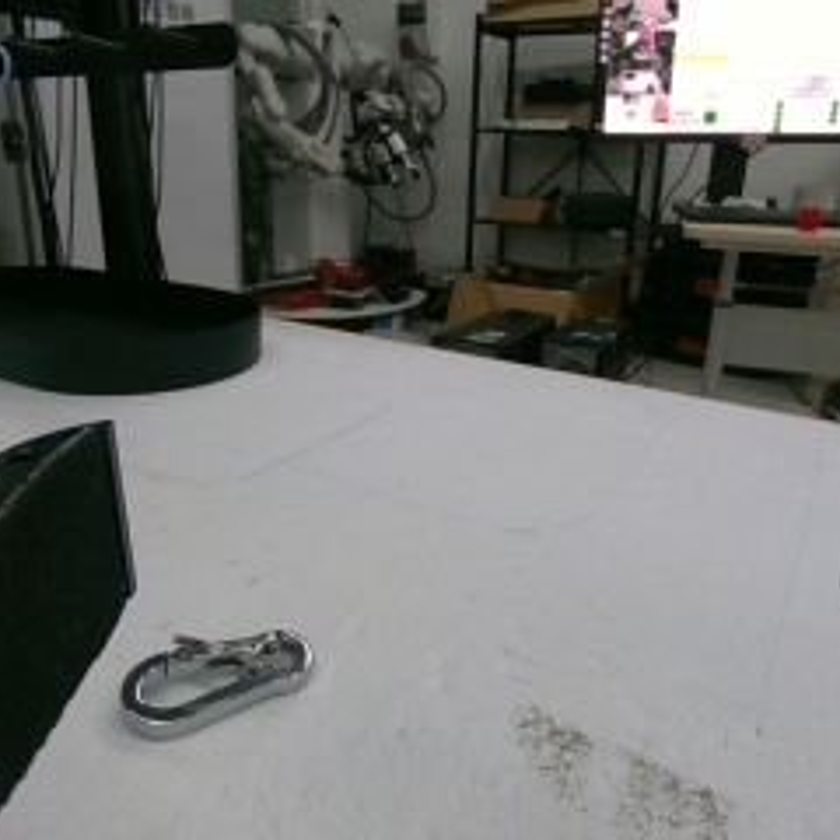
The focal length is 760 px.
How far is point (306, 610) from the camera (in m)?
0.23
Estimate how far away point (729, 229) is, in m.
1.33
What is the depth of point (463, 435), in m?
0.37
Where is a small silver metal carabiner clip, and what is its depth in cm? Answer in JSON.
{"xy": [267, 656], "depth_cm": 20.1}
